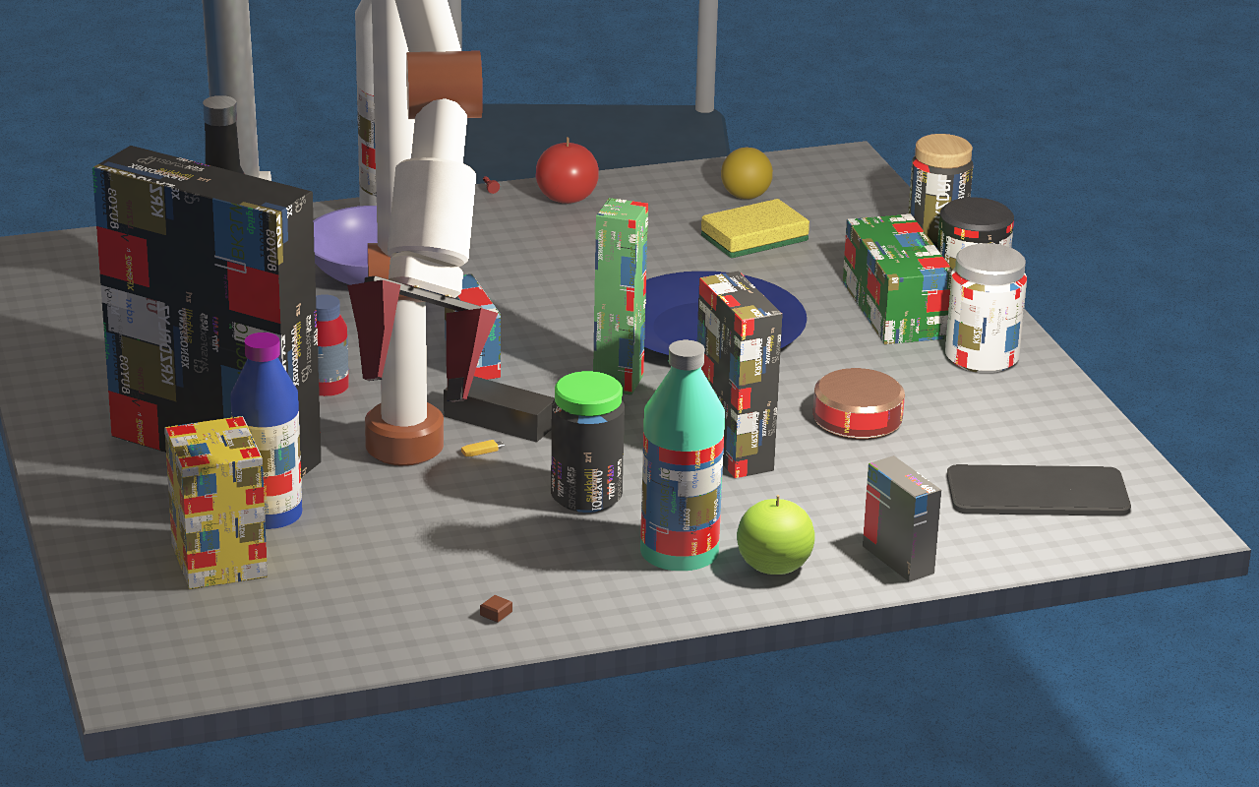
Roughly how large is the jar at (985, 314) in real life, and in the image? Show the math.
True size ≈ 12.5 cm
Opposite edges: (981, 372), (991, 244)
Apparent size = √((991 − 981)² + (372 − 244)²) = 128 px
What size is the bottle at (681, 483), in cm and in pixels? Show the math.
True size ≈ 20.7 cm
Opposite edges: (678, 571), (687, 341)
Apparent size = √((687 − 678)² + (571 − 341)²) = 230 px
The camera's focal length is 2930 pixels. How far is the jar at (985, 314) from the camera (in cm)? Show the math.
Depth = focal length × true size / apparent size = 2930 × 12.5 / 128 = 286.1 cm
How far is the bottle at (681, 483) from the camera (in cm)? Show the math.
Depth = focal length × true size / apparent size = 2930 × 20.7 / 230 = 263.7 cm
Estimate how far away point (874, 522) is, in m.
2.55
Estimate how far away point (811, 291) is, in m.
3.01
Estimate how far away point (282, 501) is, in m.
2.57
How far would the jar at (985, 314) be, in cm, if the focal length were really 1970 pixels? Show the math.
Depth = focal length × true size / apparent size = 1970 × 12.5 / 128 = 192.4 cm
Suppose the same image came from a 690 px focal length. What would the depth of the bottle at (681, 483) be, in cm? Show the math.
Depth = focal length × true size / apparent size = 690 × 20.7 / 230 = 62.1 cm
